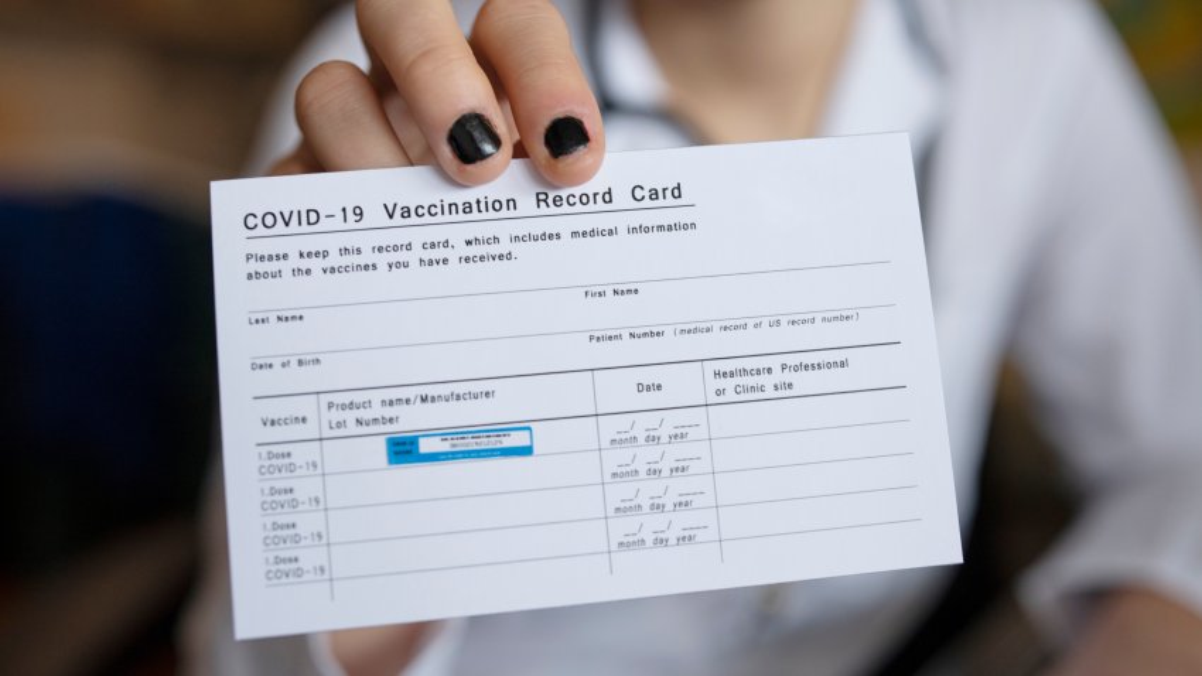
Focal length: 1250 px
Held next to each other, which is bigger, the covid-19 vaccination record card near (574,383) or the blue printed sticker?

the covid-19 vaccination record card

